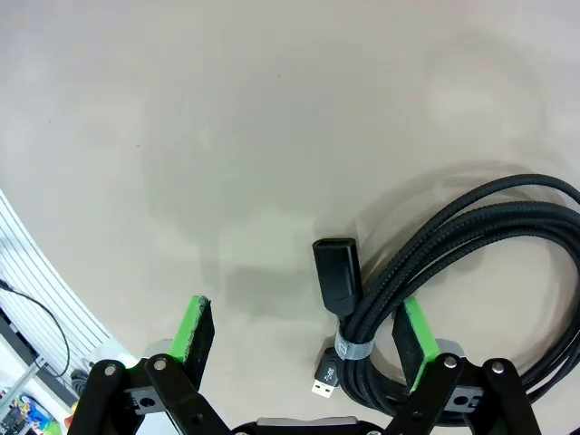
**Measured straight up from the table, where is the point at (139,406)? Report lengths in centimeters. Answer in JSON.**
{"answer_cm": 7.6}

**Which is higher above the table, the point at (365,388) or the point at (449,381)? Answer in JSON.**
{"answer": "point at (449,381)"}

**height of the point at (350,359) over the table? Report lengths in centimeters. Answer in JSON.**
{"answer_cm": 2.1}

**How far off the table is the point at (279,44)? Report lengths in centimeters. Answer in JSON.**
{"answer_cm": 0.0}

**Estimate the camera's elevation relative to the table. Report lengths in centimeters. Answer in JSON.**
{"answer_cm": 12.6}

